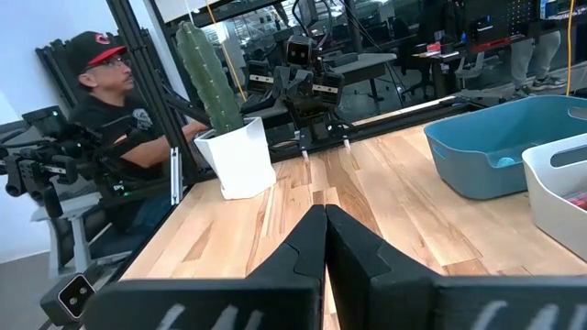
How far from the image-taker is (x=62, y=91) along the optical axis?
2.61m

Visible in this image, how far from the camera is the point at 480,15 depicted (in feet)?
6.59

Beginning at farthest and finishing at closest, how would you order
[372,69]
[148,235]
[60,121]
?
[372,69] → [60,121] → [148,235]

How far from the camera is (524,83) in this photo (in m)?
3.05

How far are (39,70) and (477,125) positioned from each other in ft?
10.88

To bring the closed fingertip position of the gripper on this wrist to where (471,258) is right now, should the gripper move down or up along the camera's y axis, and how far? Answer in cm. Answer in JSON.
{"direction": "down", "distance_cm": 7.9}

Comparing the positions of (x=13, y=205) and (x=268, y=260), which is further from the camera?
(x=13, y=205)

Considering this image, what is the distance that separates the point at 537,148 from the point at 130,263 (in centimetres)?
59.4

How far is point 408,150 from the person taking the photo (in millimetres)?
606

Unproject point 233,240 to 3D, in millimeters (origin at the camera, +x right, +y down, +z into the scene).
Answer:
(-105, 120, 473)

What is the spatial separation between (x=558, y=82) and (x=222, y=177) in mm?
3779

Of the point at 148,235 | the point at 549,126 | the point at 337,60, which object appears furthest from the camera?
the point at 337,60

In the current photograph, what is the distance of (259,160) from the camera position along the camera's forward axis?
1.991 feet

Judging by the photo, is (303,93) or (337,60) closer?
(303,93)

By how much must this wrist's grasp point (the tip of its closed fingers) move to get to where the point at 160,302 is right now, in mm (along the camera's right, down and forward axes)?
(-27, -2, -74)

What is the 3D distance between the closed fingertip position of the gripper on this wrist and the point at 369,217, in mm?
337

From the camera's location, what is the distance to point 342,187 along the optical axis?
0.54 m

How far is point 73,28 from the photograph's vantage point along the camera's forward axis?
288.0 centimetres

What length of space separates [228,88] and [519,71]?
11.059ft

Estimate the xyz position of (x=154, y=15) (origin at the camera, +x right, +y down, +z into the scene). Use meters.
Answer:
(-1.618, -1.676, 3.288)

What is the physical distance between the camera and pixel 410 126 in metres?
0.74

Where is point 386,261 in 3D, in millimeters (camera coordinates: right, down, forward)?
(19, 21, 64)

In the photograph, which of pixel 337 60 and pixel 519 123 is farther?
pixel 337 60

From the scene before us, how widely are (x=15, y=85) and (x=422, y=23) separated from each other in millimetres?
3598

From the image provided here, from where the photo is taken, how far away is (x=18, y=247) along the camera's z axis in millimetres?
2360

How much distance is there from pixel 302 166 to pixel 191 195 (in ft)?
0.91

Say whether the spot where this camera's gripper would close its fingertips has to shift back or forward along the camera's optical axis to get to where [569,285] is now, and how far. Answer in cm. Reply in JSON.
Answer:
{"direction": "back", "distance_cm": 7.4}
